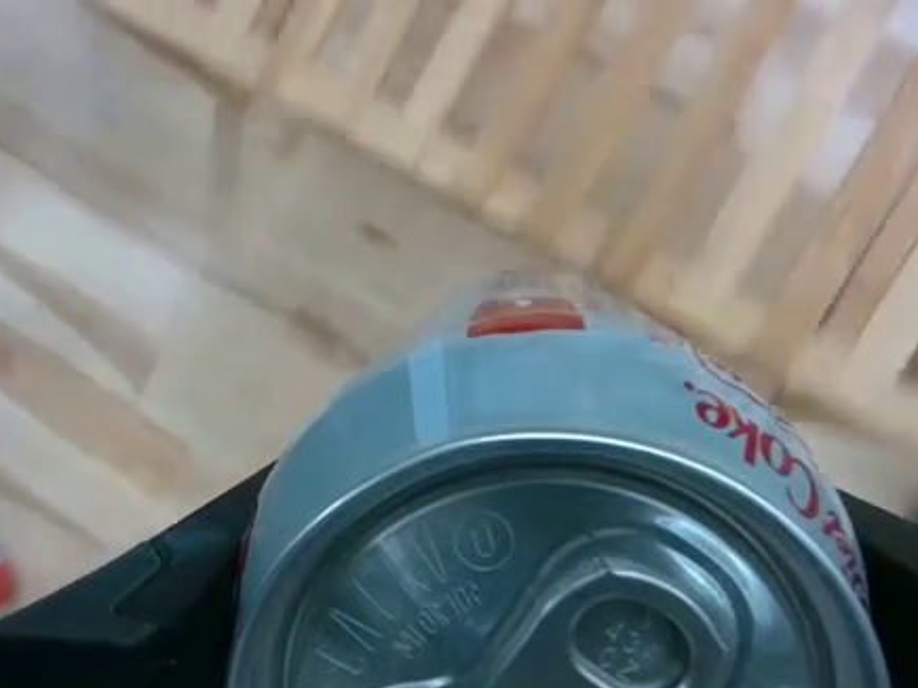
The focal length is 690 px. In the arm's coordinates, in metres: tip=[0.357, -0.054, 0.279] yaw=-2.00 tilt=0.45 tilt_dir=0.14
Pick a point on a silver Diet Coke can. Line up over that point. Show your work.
Silver Diet Coke can: at (545, 551)
Spot straight below the gripper: (544, 489)
Offset right in the picture ≈ 0.008 m
Offset up in the picture ≈ 0.002 m
Picture right, in the arm's axes = (cos(yaw), sin(yaw)) = (cos(-2.00), sin(-2.00)) = (-0.416, -0.909)
Picture up, in the arm's axes = (-sin(yaw), cos(yaw)) = (0.909, -0.416)
Move = offset right × picture right + offset up × picture up = 0.008 × (-0.416, -0.909) + 0.002 × (0.909, -0.416) = (-0.002, -0.008) m
New position = tip + move = (0.357, -0.054) + (-0.002, -0.008) = (0.355, -0.062) m
Distance to move = √((-0.002)² + (-0.008)²) = 0.008 m
Lined up before moving (within 0.02 m)? 0.008 < 0.02, so yes
